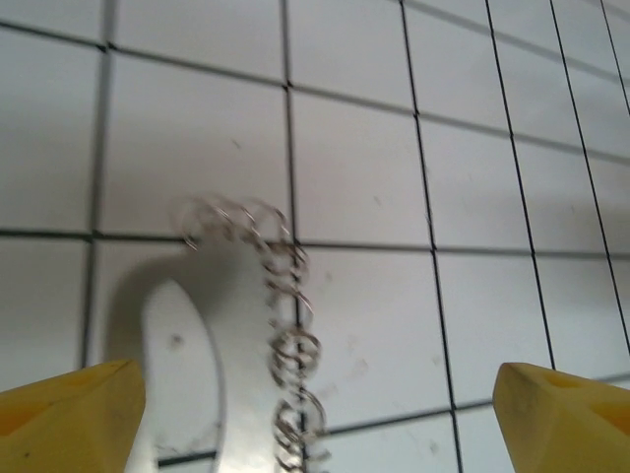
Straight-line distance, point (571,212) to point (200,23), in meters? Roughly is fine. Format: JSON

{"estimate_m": 0.33}

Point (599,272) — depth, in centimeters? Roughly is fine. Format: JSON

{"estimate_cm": 33}

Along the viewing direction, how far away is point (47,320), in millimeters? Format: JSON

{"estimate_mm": 163}

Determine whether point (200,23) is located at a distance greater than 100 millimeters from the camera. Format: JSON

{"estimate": true}

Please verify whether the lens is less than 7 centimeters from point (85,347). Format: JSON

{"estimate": false}

